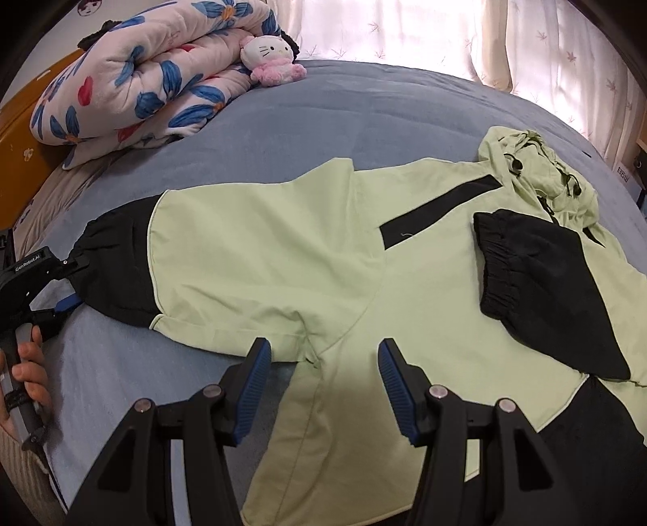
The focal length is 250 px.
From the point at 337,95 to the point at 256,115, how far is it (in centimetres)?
18.4

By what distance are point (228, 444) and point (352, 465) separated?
8.1 cm

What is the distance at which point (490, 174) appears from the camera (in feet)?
0.82

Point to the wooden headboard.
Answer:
[24, 133]

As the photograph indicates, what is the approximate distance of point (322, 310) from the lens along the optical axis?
0.15 meters

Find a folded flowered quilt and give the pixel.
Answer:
(142, 77)

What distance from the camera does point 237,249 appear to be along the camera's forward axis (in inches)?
8.05

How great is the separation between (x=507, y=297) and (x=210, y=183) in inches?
13.91

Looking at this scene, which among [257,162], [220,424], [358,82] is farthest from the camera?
[358,82]

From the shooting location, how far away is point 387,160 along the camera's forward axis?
287 millimetres

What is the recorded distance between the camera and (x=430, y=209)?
0.739 feet

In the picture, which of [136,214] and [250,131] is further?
[250,131]

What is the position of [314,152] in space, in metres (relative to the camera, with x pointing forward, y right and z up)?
(0.307, -0.012, 0.172)

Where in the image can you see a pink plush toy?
(275,60)

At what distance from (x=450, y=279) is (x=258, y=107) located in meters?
0.53

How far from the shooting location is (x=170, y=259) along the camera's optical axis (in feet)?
0.67

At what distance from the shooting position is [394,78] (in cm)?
55.6

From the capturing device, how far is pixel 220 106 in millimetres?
470

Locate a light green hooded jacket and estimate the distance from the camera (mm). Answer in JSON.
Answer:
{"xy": [364, 250], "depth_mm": 194}

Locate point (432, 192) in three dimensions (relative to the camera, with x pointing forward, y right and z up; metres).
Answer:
(0.241, 0.119, 0.094)

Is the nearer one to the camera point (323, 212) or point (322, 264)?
point (322, 264)
